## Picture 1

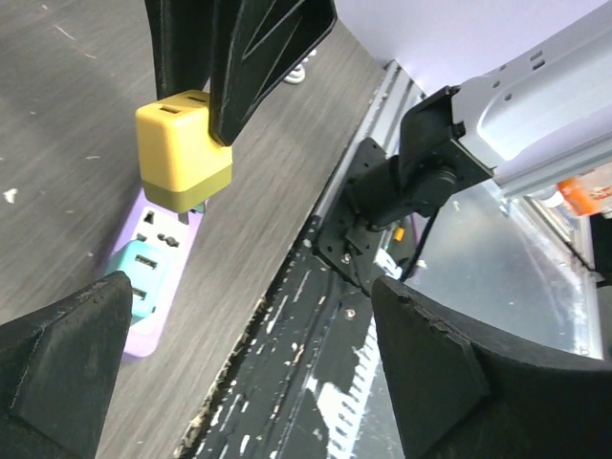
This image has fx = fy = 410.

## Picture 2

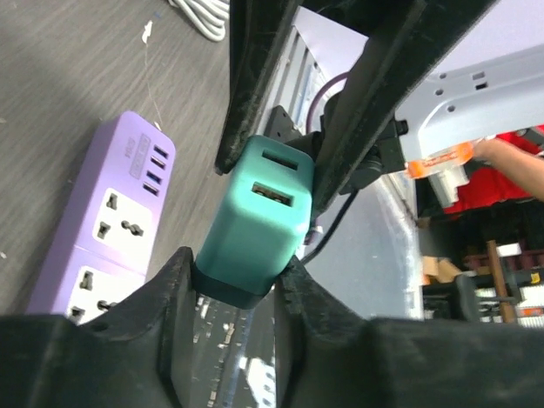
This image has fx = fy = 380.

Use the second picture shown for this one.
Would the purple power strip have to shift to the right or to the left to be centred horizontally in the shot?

Right

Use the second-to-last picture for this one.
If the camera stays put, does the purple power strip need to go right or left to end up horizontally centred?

Right

